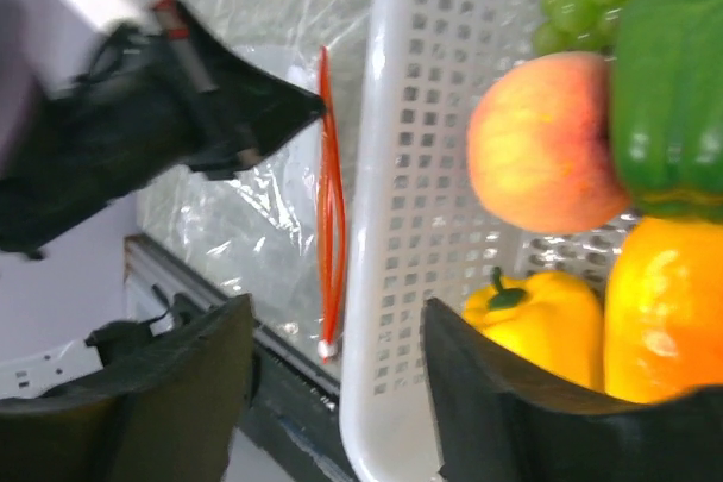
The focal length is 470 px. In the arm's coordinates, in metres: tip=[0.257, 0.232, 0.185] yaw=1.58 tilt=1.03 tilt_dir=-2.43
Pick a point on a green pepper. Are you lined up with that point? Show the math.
Green pepper: pixel (666, 126)
Where the gripper would land, going straight down: (562, 249)
Offset right in the image ≈ 0.066 m
Offset up in the image ≈ 0.057 m
Image right, in the arm's axes = (cos(yaw), sin(yaw)) = (cos(1.58), sin(1.58)) = (-0.009, 1.000)
Image up, in the arm's axes = (-sin(yaw), cos(yaw)) = (-1.000, -0.009)
Move = offset right * image right + offset up * image up = 0.066 * (-0.009, 1.000) + 0.057 * (-1.000, -0.009) = (-0.058, 0.065) m
New position = tip + move = (0.257, 0.232) + (-0.058, 0.065) = (0.199, 0.297) m
Distance to move = sqrt((-0.058)^2 + 0.065^2) = 0.087 m
Lined up (within 0.02 m)? 0.087 >= 0.02, so no
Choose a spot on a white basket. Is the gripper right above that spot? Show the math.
White basket: pixel (452, 25)
Where the gripper would land, going straight down: (562, 249)
Offset right in the image ≈ -0.029 m
Offset up in the image ≈ 0.110 m
Image right, in the arm's axes = (cos(yaw), sin(yaw)) = (cos(1.58), sin(1.58)) = (-0.009, 1.000)
Image up, in the arm's axes = (-sin(yaw), cos(yaw)) = (-1.000, -0.009)
Move = offset right * image right + offset up * image up = -0.029 * (-0.009, 1.000) + 0.110 * (-1.000, -0.009) = (-0.110, -0.030) m
New position = tip + move = (0.257, 0.232) + (-0.110, -0.030) = (0.147, 0.202) m
Distance to move = sqrt((-0.110)^2 + (-0.030)^2) = 0.114 m
Lined up (within 0.02 m)? 0.114 >= 0.02, so no
